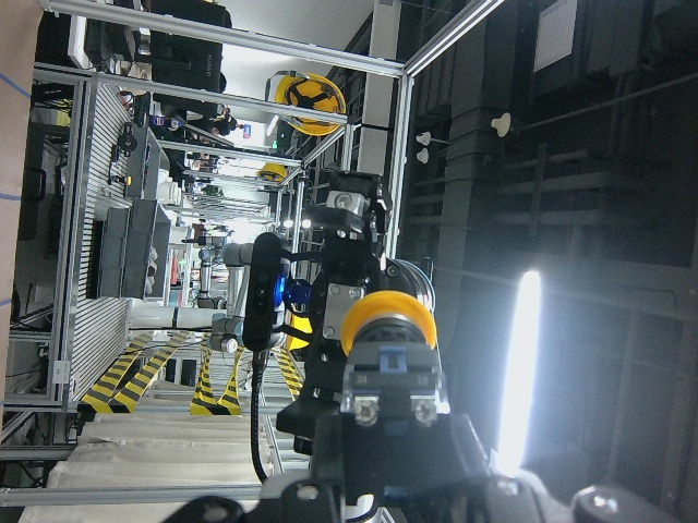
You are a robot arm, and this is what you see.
What is the distance between the camera and the surface at [110, 205]? Answer: 209.2 centimetres
What distance separates the surface at [153, 384] from the camera? Answer: 224.0 centimetres
How much further from the lens than the surface at [384, 299] is the surface at [7, 301]? Answer: 93.8 centimetres
So how far away from us is the surface at [293, 301] in this picture? Answer: 35.6 centimetres
